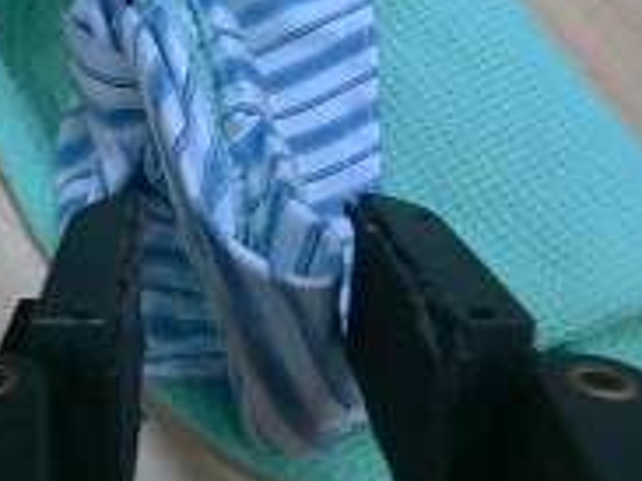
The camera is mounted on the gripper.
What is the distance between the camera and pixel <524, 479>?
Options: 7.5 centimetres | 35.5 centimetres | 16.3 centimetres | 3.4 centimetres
7.5 centimetres
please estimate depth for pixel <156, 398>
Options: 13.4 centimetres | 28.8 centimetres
13.4 centimetres
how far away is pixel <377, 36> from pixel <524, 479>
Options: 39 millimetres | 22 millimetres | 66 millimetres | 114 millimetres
114 millimetres
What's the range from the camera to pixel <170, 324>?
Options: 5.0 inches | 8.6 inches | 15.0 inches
5.0 inches
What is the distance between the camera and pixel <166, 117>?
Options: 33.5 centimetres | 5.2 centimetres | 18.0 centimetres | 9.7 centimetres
9.7 centimetres
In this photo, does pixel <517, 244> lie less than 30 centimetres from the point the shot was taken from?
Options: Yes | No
Yes
